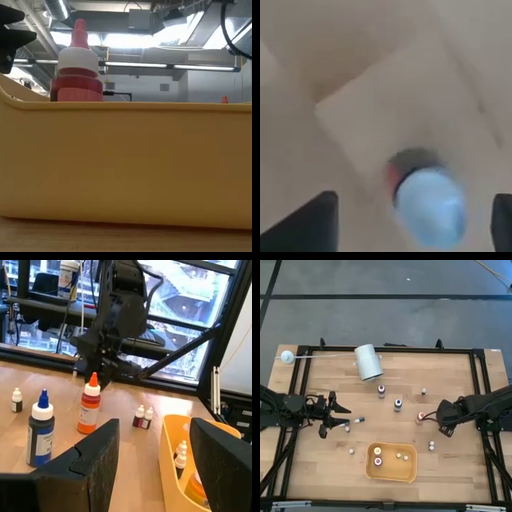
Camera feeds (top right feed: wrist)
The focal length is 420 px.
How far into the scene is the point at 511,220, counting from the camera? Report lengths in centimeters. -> 9 centimeters
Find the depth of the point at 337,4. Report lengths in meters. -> 0.12 meters
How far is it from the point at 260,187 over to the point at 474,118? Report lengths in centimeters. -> 7 centimeters
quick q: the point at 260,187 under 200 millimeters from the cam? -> yes
